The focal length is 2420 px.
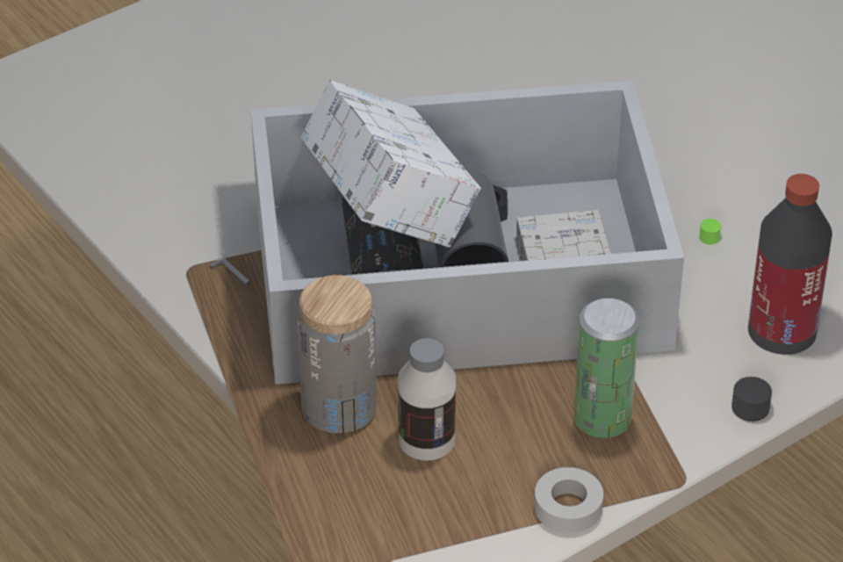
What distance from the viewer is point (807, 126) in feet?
8.332

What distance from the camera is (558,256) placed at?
7.687ft

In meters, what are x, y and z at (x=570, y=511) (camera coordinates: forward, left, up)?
(2.127, -0.131, -0.202)

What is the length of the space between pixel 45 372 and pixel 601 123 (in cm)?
120.0

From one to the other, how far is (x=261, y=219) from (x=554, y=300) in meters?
0.292

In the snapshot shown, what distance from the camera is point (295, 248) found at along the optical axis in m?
2.399

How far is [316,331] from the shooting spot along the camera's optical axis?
213.6cm

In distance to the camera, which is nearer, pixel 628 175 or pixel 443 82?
pixel 628 175

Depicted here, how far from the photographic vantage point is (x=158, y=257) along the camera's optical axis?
2.395 metres

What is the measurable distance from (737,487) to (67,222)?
1.127 m

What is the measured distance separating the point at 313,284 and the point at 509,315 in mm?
199

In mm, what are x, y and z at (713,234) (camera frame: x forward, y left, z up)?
(2397, -289, 47)

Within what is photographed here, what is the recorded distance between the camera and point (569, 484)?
7.082 feet

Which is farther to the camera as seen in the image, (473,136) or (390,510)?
(473,136)

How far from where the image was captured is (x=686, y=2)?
2697mm

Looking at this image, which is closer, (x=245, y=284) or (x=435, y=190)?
(x=435, y=190)

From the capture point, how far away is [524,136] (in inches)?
95.27

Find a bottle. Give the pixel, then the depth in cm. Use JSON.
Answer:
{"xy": [790, 270], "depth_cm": 222.1}
